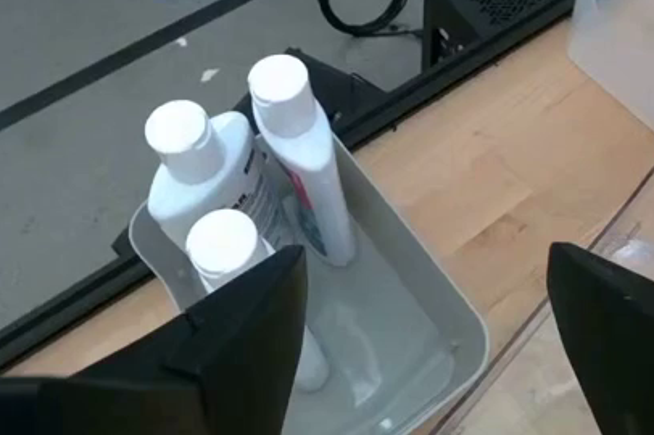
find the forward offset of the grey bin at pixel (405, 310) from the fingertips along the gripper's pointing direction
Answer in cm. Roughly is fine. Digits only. 21
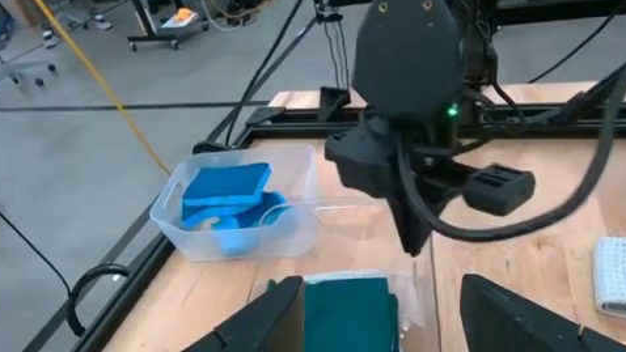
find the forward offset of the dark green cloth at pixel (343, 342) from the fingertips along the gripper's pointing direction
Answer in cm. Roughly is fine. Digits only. 21
